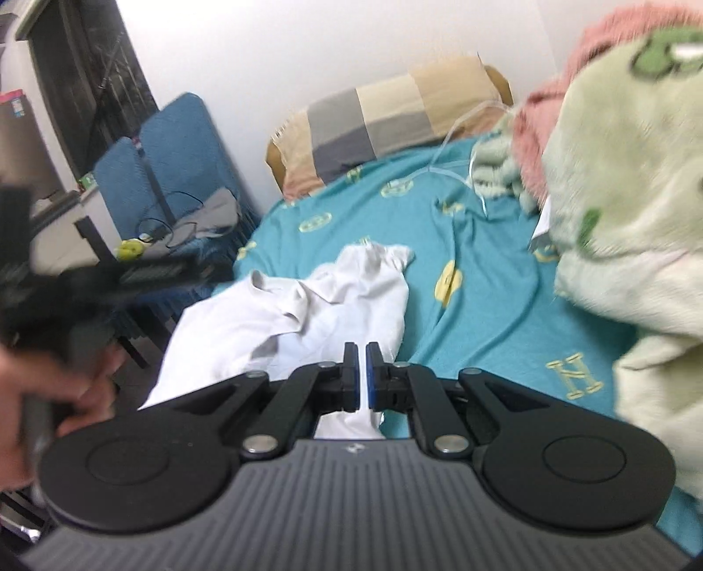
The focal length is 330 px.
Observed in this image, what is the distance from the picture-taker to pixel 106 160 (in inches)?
44.12

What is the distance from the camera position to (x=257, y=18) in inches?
34.60

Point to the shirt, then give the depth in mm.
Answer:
(308, 308), 383 mm

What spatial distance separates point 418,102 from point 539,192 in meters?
0.586

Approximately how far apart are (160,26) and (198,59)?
0.285 metres

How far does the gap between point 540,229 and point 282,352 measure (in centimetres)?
31.9

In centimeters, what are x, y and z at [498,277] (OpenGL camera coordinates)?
(16.5, -0.6, -35.8)

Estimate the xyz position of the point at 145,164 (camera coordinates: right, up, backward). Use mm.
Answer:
(-935, 471, -1163)

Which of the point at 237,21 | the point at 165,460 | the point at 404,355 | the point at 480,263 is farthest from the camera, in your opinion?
the point at 237,21

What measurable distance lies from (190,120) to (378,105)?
78.8cm

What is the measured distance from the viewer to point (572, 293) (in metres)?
0.235

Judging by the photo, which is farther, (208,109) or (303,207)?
(208,109)

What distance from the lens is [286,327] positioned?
13.98 inches

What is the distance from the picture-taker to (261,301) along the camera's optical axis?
471 millimetres

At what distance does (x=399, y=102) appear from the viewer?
32.48 inches

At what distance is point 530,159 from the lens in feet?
1.265

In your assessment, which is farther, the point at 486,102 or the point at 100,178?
the point at 100,178

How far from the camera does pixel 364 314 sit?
1.058 feet
